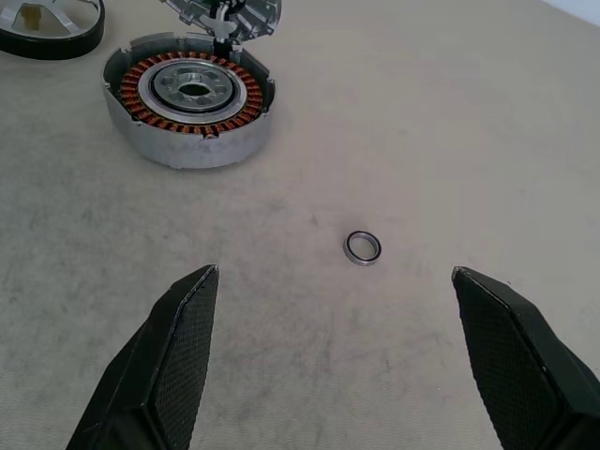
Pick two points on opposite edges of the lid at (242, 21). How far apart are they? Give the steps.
True size ≈ 5.8 cm
Edges: (182, 21), (278, 21)
Size in pixels = 278 - 182 = 96 px
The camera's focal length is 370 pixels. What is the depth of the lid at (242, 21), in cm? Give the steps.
Depth = focal length · true size / size in pixels = 370 · 5.8 / 96 = 22.4 cm
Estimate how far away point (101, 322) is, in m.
0.147
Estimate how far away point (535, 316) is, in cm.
7.5
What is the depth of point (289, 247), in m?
0.185
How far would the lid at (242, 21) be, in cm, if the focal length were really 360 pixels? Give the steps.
Depth = focal length · true size / size in pixels = 360 · 5.8 / 96 = 21.8 cm
